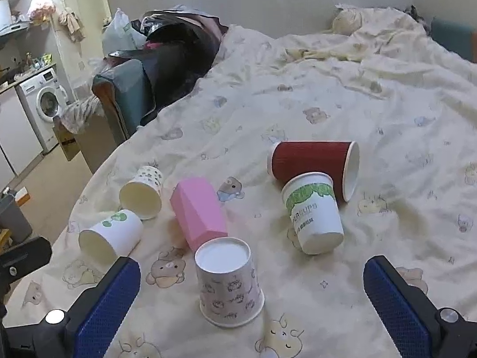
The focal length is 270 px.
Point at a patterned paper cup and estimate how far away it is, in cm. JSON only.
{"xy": [307, 195], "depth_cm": 31.7}
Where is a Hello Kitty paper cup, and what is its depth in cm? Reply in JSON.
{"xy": [231, 299], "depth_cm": 23.7}
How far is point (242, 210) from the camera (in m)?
0.402
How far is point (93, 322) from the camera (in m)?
0.069
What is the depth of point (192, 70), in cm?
117.8
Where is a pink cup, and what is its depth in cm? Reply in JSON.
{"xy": [194, 201], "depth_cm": 34.9}
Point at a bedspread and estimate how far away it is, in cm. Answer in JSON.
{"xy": [460, 195], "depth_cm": 32.2}
